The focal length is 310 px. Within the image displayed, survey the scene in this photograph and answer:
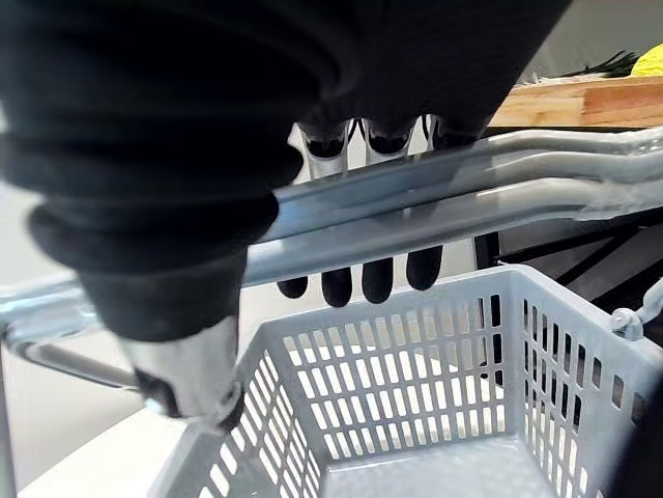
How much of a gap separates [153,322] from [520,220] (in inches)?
3.83

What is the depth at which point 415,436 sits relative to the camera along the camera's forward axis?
1.098ft

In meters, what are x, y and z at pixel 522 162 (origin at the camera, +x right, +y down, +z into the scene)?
(0.054, -0.027, 0.086)

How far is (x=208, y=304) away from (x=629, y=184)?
0.383 ft

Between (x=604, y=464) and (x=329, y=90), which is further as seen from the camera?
(x=604, y=464)

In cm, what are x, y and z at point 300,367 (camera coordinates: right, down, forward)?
(-2.3, 10.7, 31.4)

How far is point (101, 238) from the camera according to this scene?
54 mm

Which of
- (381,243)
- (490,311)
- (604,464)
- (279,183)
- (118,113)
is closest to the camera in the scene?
(118,113)

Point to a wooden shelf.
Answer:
(581,103)

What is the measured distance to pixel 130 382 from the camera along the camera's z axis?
155mm

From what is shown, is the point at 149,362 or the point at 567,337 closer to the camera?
the point at 149,362

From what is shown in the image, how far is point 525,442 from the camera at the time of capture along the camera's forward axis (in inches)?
11.71

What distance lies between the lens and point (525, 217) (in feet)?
0.289

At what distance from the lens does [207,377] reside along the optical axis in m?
0.080

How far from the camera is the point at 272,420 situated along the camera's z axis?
29.1 cm

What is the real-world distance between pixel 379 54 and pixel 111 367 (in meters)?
0.173

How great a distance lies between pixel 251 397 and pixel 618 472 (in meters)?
0.264

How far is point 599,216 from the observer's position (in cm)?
8.9
